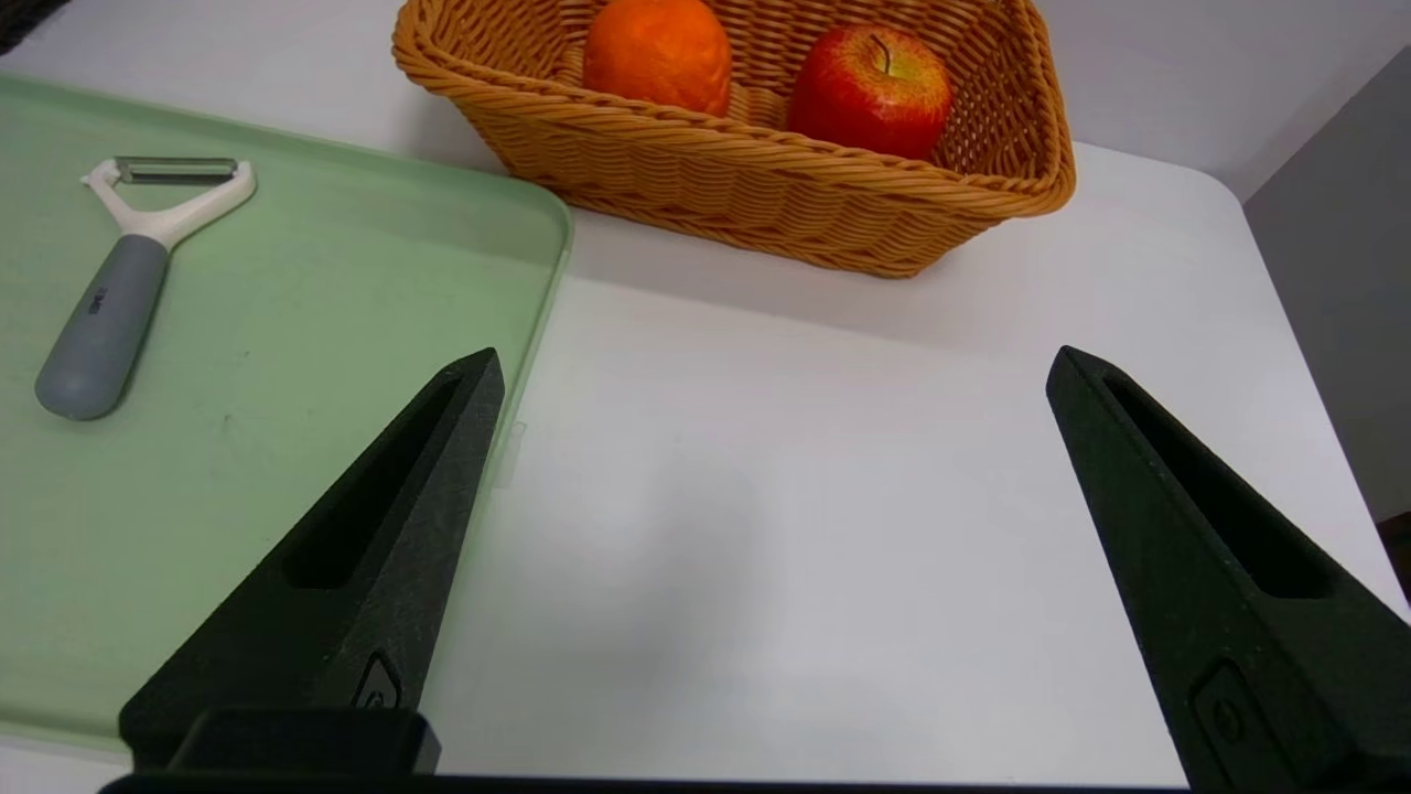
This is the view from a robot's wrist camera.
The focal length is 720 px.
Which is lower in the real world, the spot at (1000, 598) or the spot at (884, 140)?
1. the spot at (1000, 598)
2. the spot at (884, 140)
1. the spot at (1000, 598)

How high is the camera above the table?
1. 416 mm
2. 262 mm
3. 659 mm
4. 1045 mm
2. 262 mm

